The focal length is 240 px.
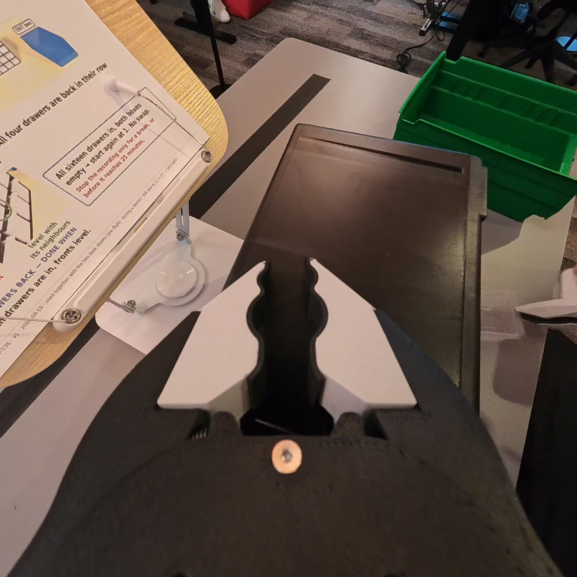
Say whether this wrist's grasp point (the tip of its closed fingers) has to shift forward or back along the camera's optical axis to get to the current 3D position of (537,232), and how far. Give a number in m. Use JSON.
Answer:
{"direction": "forward", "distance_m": 0.275}

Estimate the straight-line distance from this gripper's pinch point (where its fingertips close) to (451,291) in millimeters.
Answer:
104

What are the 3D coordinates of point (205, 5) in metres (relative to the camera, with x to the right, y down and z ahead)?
(-0.576, -1.953, 1.671)

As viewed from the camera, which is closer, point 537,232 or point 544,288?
point 544,288

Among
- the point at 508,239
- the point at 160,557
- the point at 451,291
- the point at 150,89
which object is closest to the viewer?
the point at 160,557

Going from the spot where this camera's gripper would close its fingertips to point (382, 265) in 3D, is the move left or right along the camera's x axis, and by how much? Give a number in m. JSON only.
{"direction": "right", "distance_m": 0.062}

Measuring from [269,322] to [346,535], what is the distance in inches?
4.26

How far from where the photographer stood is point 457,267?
0.525 ft

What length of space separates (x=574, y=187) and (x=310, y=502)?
1.760ft

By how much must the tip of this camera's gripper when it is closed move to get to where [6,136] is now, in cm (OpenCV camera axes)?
(-20.4, -9.4, 2.3)

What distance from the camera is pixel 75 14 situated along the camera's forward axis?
0.197 m

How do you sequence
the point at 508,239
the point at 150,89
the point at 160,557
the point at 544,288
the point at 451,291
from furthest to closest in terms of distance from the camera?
the point at 508,239 → the point at 544,288 → the point at 150,89 → the point at 451,291 → the point at 160,557

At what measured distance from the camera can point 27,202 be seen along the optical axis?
0.596 feet

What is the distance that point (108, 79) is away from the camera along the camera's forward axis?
0.697 ft

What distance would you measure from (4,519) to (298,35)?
287.1 cm

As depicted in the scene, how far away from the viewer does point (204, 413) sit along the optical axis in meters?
0.062

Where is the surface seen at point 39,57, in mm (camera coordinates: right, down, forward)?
(-190, -176, 185)

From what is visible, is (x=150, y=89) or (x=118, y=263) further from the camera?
(x=150, y=89)

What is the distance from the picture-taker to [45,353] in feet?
0.626

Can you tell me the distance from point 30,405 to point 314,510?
1.511ft

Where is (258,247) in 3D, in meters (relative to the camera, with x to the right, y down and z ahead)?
(-0.020, -0.027, 0.163)

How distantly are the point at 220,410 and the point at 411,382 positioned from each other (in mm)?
53

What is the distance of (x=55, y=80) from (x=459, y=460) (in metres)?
0.329

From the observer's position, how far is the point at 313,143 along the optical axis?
0.666 feet

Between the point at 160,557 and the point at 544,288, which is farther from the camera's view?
the point at 544,288

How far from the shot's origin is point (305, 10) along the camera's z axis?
6.863 feet

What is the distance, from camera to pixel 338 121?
53.5cm
